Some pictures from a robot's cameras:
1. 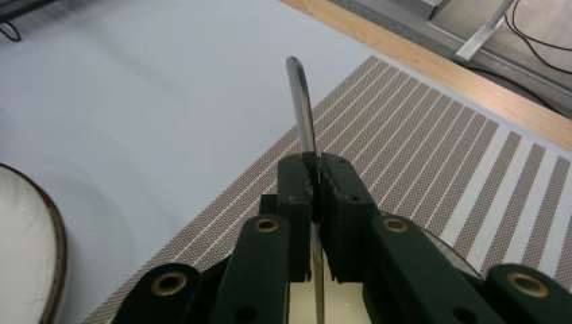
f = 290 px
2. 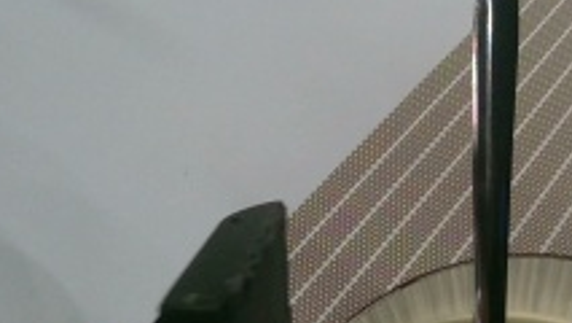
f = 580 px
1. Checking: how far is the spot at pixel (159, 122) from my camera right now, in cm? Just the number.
27.4
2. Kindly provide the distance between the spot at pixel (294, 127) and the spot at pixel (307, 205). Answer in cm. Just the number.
4.1
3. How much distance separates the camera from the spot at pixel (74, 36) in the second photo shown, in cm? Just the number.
31.0
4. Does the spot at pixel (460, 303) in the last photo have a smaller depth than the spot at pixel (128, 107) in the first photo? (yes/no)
yes
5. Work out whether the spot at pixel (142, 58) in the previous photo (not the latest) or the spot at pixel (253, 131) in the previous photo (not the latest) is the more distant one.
spot at pixel (142, 58) in the previous photo (not the latest)
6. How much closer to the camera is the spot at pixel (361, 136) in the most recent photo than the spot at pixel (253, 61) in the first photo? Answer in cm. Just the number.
6.0
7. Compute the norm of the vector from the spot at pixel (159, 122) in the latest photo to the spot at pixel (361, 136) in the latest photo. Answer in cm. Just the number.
9.0
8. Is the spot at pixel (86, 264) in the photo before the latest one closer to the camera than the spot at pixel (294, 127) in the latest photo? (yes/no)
yes
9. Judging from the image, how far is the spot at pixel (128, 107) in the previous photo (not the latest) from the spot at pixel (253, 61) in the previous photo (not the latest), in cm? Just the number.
13.4
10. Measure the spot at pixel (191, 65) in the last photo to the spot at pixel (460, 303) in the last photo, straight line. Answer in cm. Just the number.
17.2
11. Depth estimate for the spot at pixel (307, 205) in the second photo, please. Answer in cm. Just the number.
24.1
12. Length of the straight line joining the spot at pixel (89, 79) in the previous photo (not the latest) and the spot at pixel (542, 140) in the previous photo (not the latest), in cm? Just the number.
45.3
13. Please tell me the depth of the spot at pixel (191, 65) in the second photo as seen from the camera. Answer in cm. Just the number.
29.1
